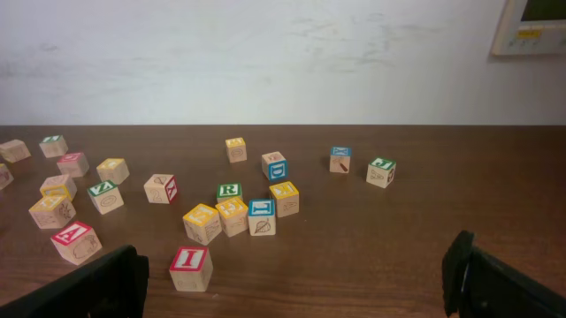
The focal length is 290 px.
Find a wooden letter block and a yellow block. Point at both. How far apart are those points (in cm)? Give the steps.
Wooden letter block: pixel (51, 212), depth ≈ 35.3 cm
Yellow block: pixel (284, 190), depth ≈ 36.6 cm
Offset across the image ≈ 29.1 cm
Depth offset = 36.6 − 35.3 = 1.3 cm
Straight-line distance = √(offset across the image² + depth offset²) = √(29.1² + 1.3²) = 29.1 cm
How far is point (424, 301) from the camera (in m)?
0.262
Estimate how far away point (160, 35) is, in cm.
56.1
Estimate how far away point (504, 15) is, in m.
0.478
